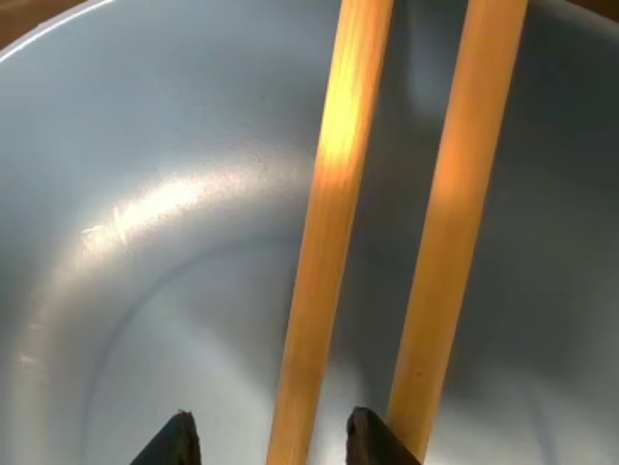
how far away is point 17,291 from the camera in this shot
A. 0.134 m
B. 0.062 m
A. 0.134 m

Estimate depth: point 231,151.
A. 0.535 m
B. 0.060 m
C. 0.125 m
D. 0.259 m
C. 0.125 m

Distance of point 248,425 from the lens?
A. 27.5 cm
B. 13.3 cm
B. 13.3 cm

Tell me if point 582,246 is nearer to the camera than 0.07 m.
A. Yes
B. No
B. No

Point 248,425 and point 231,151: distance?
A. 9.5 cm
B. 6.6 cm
B. 6.6 cm

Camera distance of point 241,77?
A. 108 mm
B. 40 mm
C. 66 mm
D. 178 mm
A. 108 mm

